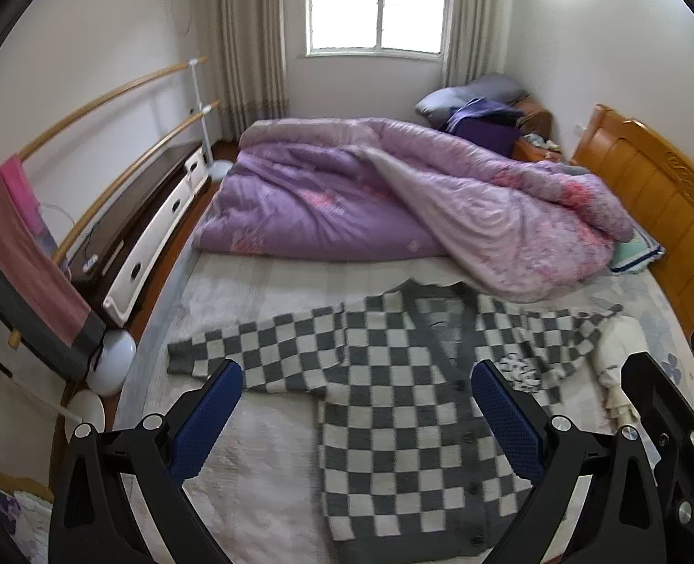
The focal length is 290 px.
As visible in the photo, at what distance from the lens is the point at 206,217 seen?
3.153ft

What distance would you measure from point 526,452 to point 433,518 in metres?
0.525

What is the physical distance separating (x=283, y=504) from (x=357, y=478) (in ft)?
0.516

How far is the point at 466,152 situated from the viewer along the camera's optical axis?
101.6 cm

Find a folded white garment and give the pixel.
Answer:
[623, 355]

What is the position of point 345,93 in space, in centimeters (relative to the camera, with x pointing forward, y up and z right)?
(253.5, 197.7, -3.2)

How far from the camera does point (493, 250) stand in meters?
0.788

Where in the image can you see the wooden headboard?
(661, 206)

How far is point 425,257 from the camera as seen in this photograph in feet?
2.793

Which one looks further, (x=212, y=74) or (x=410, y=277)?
(x=212, y=74)

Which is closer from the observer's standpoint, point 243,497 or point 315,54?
point 243,497

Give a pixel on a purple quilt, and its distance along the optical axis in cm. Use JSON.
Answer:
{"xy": [404, 201], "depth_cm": 87.2}

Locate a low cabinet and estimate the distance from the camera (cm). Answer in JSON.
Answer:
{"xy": [142, 234], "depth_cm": 130.4}

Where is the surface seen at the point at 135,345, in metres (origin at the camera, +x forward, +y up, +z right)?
(1.196, -0.336, -1.140)

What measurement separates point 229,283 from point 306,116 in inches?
103.51

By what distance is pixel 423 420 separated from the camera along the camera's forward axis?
533mm

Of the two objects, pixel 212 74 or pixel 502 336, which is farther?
pixel 212 74

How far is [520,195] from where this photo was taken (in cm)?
86.1

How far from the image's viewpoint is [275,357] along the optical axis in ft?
2.064

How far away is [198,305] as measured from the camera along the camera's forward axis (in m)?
0.719

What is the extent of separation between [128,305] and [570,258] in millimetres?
1966
